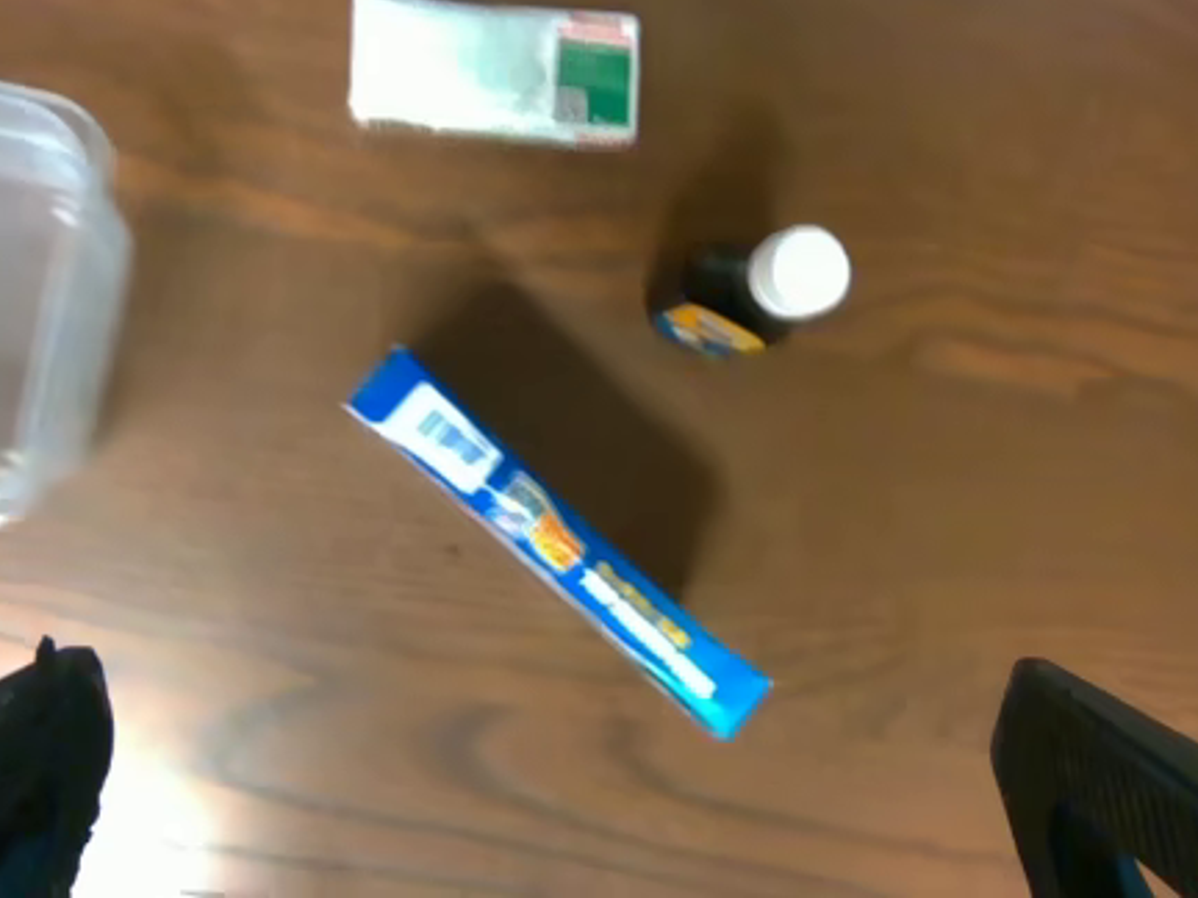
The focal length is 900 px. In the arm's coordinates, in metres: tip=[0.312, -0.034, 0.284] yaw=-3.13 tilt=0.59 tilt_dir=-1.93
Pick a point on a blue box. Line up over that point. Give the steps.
Blue box: at (400, 403)
Spot straight below the gripper: (389, 556)
Offset right in the picture ≈ -0.003 m
Offset up in the picture ≈ 0.054 m
Picture right, in the arm's axes = (cos(yaw), sin(yaw)) = (cos(-3.13), sin(-3.13)) = (-1.000, -0.012)
Picture up, in the arm's axes = (-sin(yaw), cos(yaw)) = (0.012, -1.000)
Move = offset right × picture right + offset up × picture up = -0.003 × (-1.000, -0.012) + 0.054 × (0.012, -1.000) = (0.004, -0.054) m
Target = tip + move = (0.312, -0.034) + (0.004, -0.054) = (0.316, -0.088) m
Distance to move = √(0.004² + (-0.054)²) = 0.054 m
Lined up already (within 0.02 m)? 0.054 ≥ 0.02, so no
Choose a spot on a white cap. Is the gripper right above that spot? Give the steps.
White cap: at (800, 270)
Spot straight below the gripper: (389, 556)
Offset right in the picture ≈ 0.129 m
Offset up in the picture ≈ 0.103 m
Picture right, in the arm's axes = (cos(yaw), sin(yaw)) = (cos(-3.13), sin(-3.13)) = (-1.000, -0.012)
Picture up, in the arm's axes = (-sin(yaw), cos(yaw)) = (0.012, -1.000)
Move = offset right × picture right + offset up × picture up = 0.129 × (-1.000, -0.012) + 0.103 × (0.012, -1.000) = (-0.128, -0.105) m
Target = tip + move = (0.312, -0.034) + (-0.128, -0.105) = (0.184, -0.139) m
Distance to move = √((-0.128)² + (-0.105)²) = 0.166 m
Lined up (within 0.02 m)? 0.166 ≥ 0.02, so no
